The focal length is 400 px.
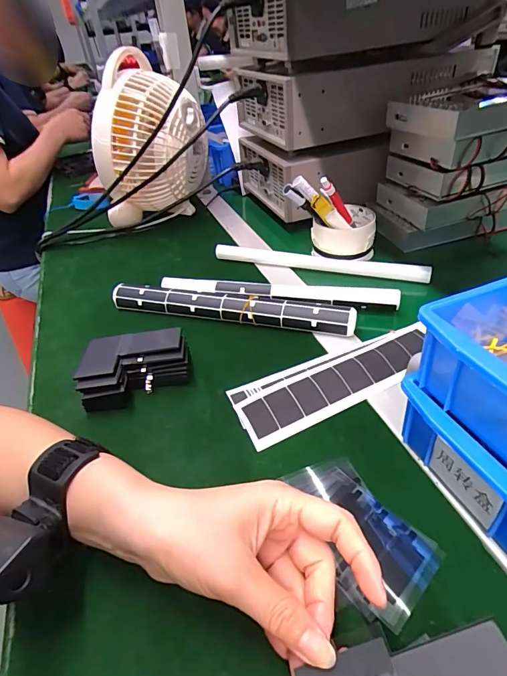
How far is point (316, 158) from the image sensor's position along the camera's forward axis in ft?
1.940

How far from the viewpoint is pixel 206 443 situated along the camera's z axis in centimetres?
34.1

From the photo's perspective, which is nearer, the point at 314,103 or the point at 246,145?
the point at 314,103

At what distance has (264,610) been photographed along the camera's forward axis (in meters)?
0.188

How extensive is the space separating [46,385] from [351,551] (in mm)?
335

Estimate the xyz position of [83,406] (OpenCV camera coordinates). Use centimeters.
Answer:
(-16.2, 6.5, 37.8)

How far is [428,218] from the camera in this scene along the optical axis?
21.13 inches

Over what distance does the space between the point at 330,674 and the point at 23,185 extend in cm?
104.2

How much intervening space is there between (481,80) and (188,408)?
610 millimetres

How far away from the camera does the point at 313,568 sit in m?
0.221

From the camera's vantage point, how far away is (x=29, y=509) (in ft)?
0.802

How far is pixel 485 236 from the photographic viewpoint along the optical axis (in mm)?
597

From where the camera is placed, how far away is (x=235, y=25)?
1.975 feet

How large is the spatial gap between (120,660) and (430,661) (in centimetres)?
16.8

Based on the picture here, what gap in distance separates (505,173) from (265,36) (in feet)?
1.240

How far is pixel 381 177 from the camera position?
621 mm

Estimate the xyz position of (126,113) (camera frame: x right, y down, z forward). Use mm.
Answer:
(-189, -333, 590)

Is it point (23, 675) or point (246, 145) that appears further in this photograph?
point (246, 145)

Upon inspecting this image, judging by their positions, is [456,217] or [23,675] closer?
[23,675]

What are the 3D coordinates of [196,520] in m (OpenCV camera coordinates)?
(-0.030, 0.096, 0.209)

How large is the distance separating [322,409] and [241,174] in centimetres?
55.5

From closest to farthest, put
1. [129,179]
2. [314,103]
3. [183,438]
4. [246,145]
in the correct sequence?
1. [183,438]
2. [314,103]
3. [129,179]
4. [246,145]

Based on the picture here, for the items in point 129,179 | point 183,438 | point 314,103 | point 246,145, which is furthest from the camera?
point 246,145
